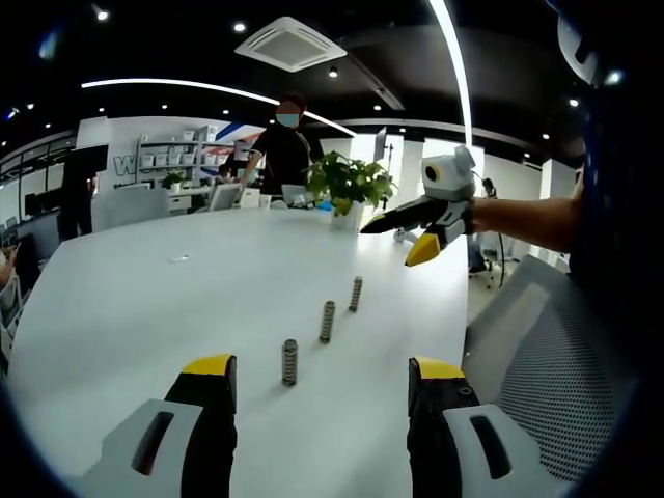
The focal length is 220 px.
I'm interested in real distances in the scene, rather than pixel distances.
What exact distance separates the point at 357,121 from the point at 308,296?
625.8cm

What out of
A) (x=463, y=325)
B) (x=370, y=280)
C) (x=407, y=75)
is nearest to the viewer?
(x=463, y=325)

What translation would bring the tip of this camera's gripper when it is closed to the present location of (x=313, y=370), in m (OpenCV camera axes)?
(-0.020, 0.070, 0.108)

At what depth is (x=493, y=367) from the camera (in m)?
0.19

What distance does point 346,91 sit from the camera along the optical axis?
3.75m

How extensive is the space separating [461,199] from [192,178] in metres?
5.47

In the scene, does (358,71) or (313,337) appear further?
(358,71)

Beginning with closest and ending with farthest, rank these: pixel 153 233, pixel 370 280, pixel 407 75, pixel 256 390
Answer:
1. pixel 256 390
2. pixel 370 280
3. pixel 153 233
4. pixel 407 75

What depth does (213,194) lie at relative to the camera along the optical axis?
117.7cm

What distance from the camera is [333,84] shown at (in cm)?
345.3

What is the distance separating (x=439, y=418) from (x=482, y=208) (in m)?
0.32

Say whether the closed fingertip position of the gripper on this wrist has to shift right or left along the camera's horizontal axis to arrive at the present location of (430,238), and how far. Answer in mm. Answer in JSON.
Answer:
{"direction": "right", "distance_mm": 114}

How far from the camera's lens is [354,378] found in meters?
0.22

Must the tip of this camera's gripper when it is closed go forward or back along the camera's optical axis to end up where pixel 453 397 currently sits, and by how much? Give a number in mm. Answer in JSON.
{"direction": "back", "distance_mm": 51}

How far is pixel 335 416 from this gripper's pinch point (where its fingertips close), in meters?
0.10

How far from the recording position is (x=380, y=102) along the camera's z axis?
4055 millimetres

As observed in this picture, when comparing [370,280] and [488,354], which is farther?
[370,280]

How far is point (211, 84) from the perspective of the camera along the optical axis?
2533 mm

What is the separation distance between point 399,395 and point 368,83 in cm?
471.4

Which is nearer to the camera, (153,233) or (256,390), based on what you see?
(256,390)

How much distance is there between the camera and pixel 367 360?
0.808 ft

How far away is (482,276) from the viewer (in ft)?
9.94

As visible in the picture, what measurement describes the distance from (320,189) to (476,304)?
2.34 m

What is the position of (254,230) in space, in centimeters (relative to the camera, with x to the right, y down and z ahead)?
(-27.6, -9.7, 78.4)

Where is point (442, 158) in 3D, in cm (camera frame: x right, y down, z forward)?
(15.9, -13.8, 25.5)

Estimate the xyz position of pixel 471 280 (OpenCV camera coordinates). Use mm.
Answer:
(2157, 359, 2807)

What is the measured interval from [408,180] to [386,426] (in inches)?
229.69
